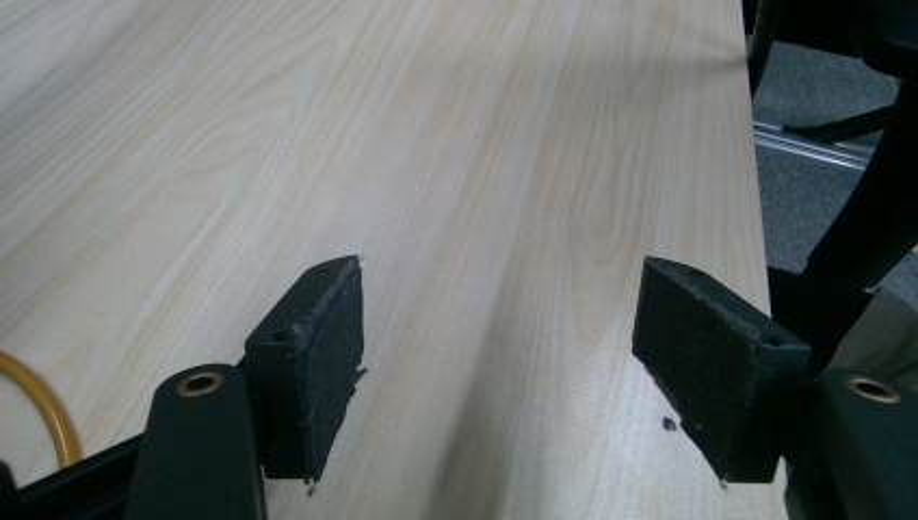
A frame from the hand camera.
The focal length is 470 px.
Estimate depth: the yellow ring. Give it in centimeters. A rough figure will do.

about 14 centimetres

